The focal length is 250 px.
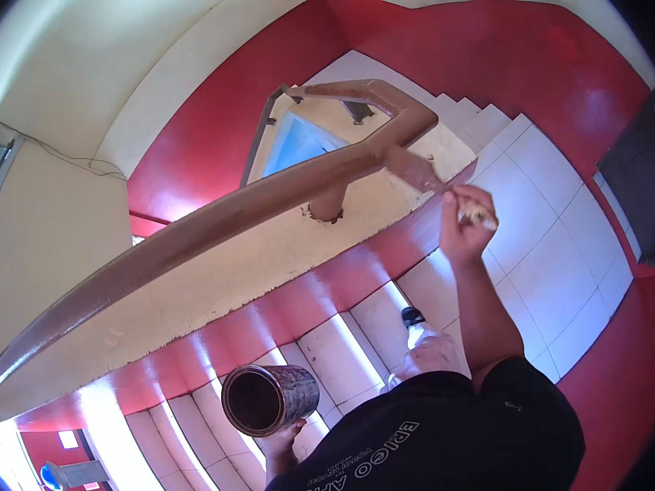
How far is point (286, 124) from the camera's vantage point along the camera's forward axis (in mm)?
1677

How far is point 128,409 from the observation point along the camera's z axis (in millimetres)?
834

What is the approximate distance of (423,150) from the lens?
480 mm

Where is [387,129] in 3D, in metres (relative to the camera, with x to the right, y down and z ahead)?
(0.097, -0.184, 0.363)

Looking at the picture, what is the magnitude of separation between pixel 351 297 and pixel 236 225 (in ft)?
3.447

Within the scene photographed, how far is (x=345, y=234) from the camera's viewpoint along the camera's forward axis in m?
0.441

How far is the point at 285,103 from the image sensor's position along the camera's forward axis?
1537mm

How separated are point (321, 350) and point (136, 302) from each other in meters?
1.047

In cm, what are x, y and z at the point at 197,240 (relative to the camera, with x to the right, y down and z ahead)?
(-16.4, -0.7, 29.1)

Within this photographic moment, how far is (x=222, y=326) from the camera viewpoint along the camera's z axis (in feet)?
4.003

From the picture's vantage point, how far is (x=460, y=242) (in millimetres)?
279

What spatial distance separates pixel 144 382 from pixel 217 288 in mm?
1135

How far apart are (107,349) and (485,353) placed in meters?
0.629

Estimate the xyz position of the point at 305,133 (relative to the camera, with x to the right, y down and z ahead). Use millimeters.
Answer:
(-151, -829, 1733)

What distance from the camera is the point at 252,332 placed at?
1225mm

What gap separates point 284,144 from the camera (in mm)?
1860
